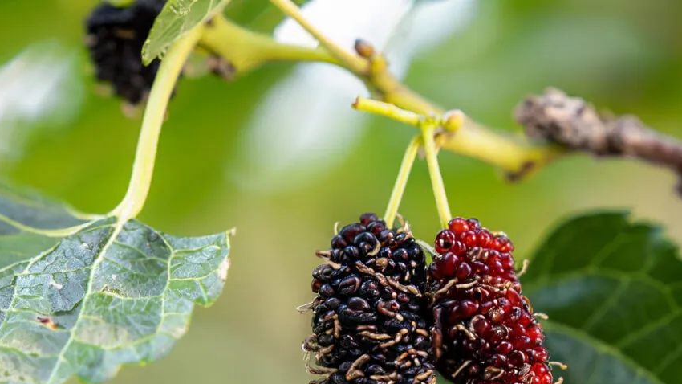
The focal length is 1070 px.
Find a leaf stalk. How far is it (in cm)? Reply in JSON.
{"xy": [154, 125], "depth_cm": 9.1}
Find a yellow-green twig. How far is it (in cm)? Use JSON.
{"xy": [378, 85], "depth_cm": 10.6}
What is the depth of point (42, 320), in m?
0.079
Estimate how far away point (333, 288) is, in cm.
8.1
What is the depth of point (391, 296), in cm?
8.0
